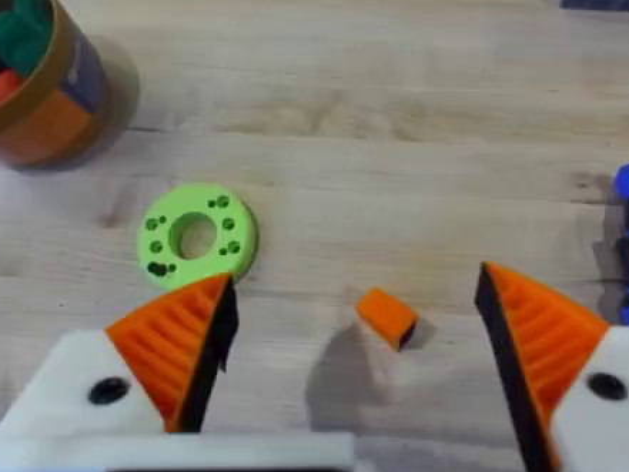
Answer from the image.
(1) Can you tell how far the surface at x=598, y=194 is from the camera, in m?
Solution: That's 0.388 m.
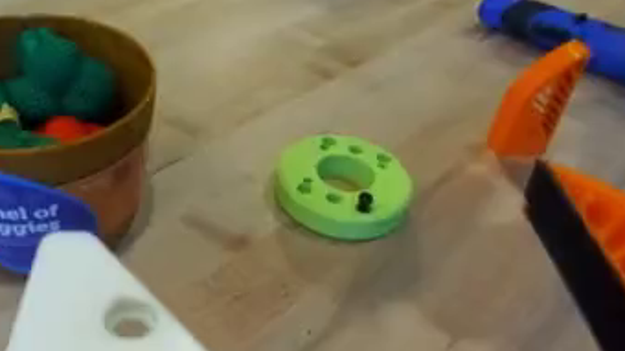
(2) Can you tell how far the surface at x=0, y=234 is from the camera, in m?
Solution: That's 0.319 m.
